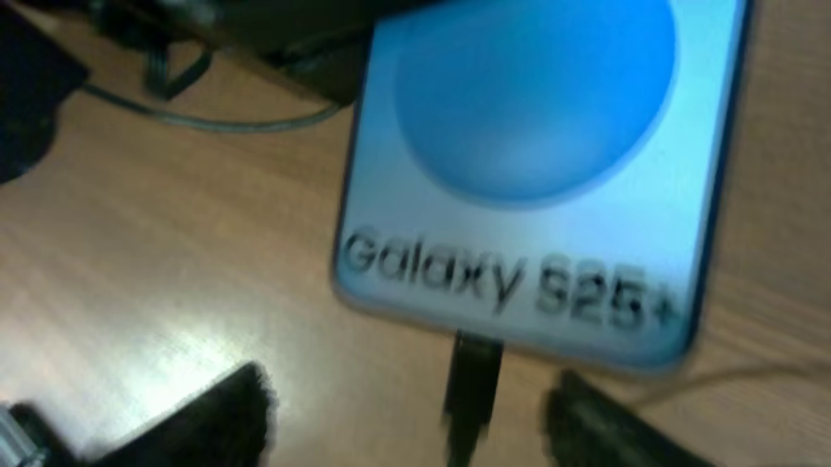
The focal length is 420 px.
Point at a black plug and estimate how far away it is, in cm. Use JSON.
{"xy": [477, 350], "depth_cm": 9.6}
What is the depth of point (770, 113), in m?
0.256
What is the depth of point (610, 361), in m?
0.077
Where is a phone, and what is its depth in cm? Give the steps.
Position in the image: (540, 135)
Opposite edges: (354, 129), (719, 189)
Apparent size = sqrt((719 - 354)^2 + (189 - 129)^2) = 370 px
Physical size ≈ 7.5 cm
Distance = focal length * physical size / apparent size = 420 * 7.5 / 370 = 8.5 cm
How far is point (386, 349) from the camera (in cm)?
30.1
